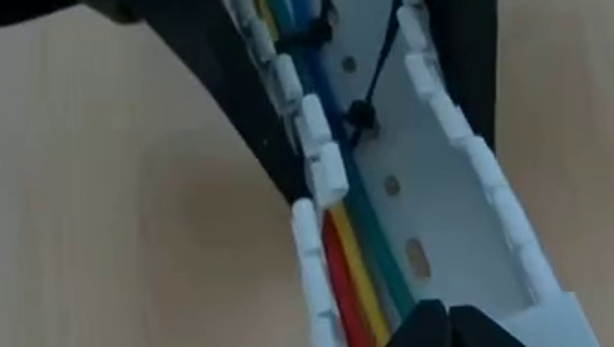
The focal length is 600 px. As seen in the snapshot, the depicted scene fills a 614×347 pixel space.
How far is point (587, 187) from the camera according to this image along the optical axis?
0.14 metres

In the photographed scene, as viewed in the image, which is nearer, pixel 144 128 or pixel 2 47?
pixel 144 128

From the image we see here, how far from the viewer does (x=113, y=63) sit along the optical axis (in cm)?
20.2

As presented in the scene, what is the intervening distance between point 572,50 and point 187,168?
0.11 m

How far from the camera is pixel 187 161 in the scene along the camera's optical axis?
0.587 feet

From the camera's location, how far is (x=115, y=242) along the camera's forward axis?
0.571 ft

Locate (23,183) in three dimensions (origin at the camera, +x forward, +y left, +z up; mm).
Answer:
(191, 84, -4)

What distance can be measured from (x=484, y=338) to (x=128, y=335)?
4.26 inches

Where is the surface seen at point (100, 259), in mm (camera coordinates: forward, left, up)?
(173, 57, -24)

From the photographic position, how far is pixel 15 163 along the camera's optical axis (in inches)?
7.67

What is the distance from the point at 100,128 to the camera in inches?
7.57

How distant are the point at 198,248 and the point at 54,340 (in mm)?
45

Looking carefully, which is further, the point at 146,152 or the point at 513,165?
the point at 146,152

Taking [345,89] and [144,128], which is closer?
[345,89]

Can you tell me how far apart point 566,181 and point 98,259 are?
0.13 metres

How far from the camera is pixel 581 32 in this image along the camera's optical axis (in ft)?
0.54

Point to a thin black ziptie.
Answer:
(362, 115)

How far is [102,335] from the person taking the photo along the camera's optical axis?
0.16 meters
